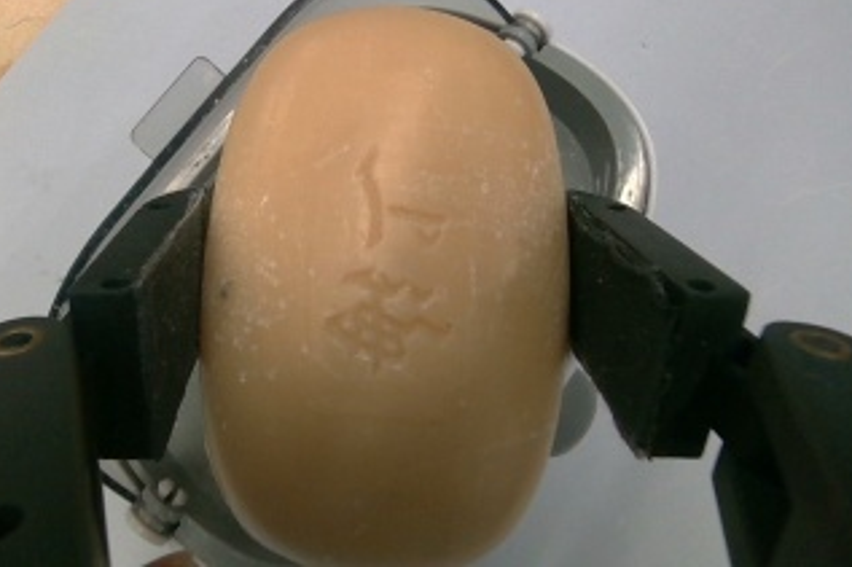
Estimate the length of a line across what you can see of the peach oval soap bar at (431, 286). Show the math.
Physical size ≈ 5.6 cm
Edge pixels: (205, 286), (565, 286)
Size in the image = 565 - 205 = 360 px
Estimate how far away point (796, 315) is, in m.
0.161
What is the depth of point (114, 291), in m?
0.071
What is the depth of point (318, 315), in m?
0.080
